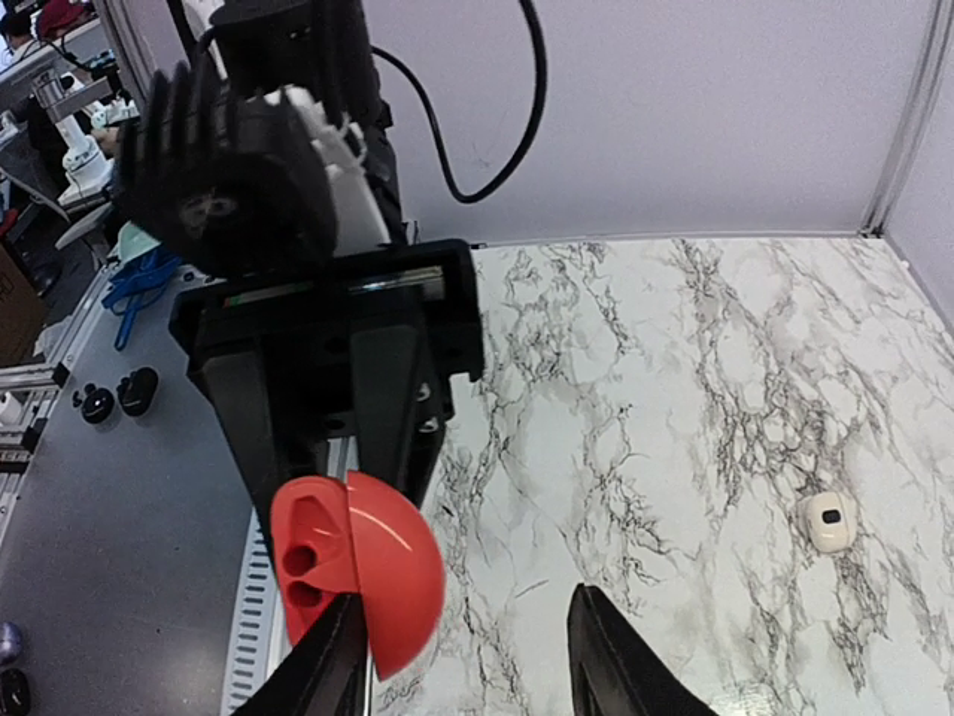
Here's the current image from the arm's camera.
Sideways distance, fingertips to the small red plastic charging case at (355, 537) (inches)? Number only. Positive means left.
+1

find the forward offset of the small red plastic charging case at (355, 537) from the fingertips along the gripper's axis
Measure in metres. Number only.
0.01

